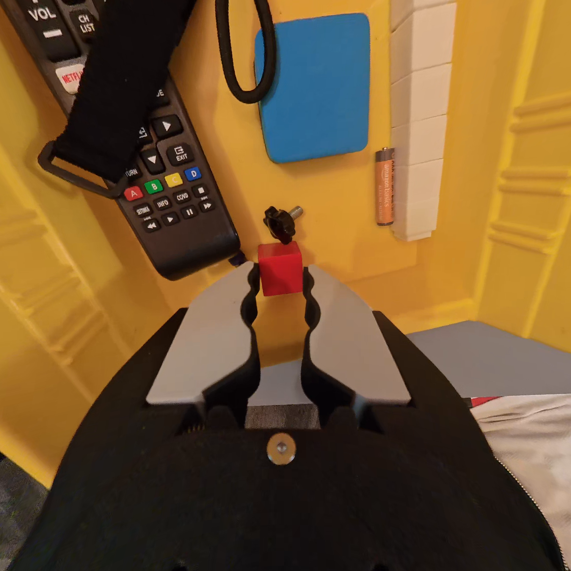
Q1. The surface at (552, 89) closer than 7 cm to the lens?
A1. no

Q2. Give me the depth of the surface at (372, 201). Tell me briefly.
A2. 15.3 cm from the camera.

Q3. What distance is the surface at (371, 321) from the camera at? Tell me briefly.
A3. Roughly 8.8 cm.

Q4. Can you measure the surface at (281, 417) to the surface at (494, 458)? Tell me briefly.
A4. My estimate is 130.8 cm.

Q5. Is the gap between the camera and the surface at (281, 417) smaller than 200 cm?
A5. yes

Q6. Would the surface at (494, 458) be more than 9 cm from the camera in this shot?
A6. no

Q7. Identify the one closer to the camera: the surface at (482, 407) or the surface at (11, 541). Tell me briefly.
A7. The surface at (482, 407) is nearer.

